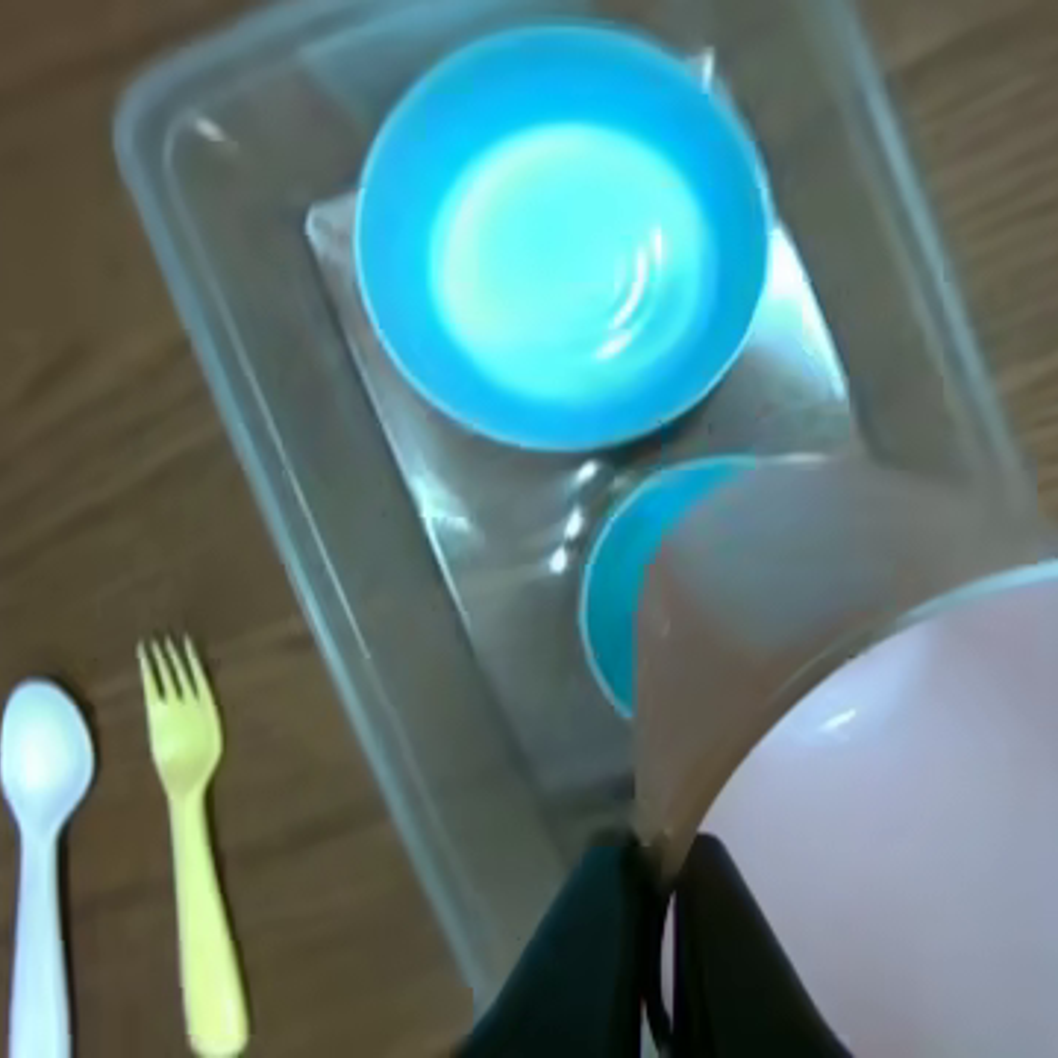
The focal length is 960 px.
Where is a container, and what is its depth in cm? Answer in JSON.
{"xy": [430, 524], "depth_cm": 34.5}
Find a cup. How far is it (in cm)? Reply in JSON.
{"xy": [559, 207], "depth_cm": 32.3}
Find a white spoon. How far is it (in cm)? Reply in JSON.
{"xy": [45, 730], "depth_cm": 33.9}
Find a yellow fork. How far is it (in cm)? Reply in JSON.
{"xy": [180, 703], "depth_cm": 34.3}
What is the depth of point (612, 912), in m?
0.074
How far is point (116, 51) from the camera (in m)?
0.329
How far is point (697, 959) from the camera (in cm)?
6.7
